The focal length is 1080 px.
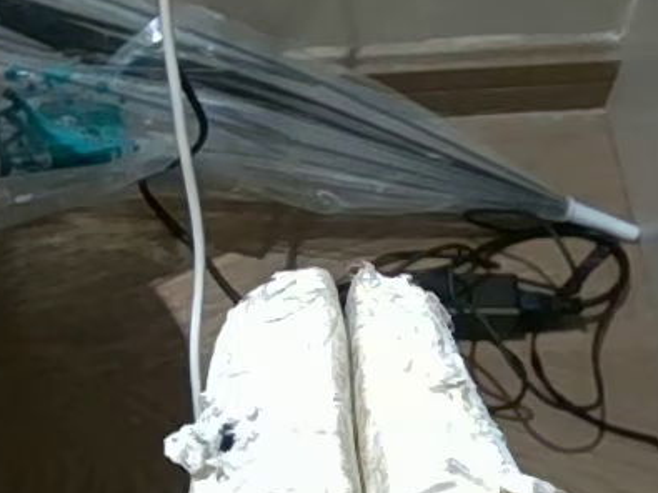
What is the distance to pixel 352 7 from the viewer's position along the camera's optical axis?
829 millimetres

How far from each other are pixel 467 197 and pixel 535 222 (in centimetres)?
5.7

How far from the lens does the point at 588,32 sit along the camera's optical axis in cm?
85.1

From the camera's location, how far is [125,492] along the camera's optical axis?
0.768 metres

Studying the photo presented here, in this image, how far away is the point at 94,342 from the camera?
2.790 feet

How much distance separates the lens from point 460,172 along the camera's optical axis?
2.688ft

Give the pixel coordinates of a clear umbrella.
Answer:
(333, 139)

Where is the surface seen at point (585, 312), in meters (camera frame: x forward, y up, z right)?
(0.789, -0.050, 0.184)

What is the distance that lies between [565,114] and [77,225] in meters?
0.418

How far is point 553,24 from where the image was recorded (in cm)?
84.5

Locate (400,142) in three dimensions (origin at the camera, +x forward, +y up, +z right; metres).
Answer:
(0.818, 0.075, 0.052)

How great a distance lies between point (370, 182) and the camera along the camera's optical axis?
82.5cm

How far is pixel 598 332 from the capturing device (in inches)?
30.89
